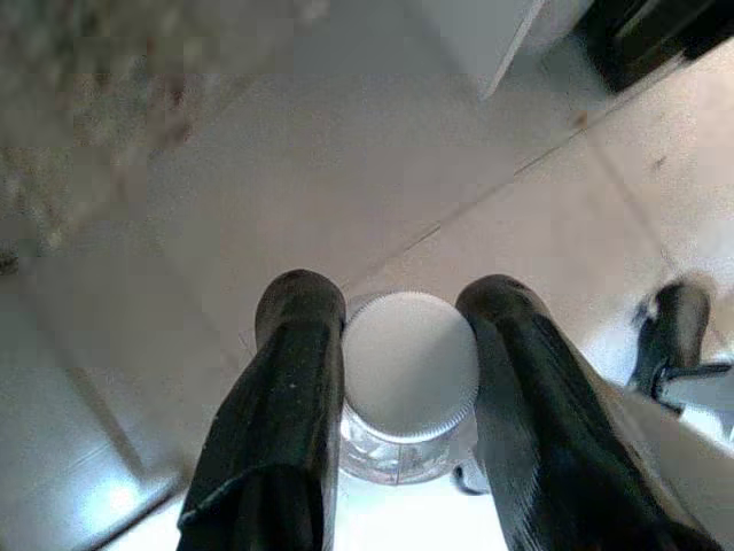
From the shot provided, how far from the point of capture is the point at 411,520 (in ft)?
2.206

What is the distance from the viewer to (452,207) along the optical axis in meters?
0.645

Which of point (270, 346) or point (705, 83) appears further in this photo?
point (705, 83)

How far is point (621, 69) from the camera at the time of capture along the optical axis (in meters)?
0.560

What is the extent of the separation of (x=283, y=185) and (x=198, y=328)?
255 mm

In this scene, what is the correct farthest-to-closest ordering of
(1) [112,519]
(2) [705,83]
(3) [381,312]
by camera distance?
1. (1) [112,519]
2. (2) [705,83]
3. (3) [381,312]

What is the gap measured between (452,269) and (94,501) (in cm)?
68.7

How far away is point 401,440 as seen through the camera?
83 millimetres

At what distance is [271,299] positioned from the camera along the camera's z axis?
9.4 cm

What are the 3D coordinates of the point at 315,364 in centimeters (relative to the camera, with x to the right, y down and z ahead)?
(-0.8, 1.3, 6.9)

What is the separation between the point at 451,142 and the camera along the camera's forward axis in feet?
2.100

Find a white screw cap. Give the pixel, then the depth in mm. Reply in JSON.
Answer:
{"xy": [411, 365], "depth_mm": 86}

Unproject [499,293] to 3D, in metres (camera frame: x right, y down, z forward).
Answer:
(0.025, 0.003, 0.089)

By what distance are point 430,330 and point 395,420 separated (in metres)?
0.018

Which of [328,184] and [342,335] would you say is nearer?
[342,335]

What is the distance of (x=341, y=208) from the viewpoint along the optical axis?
0.664 meters

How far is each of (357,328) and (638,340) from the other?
653 mm

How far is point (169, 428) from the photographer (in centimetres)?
72.8
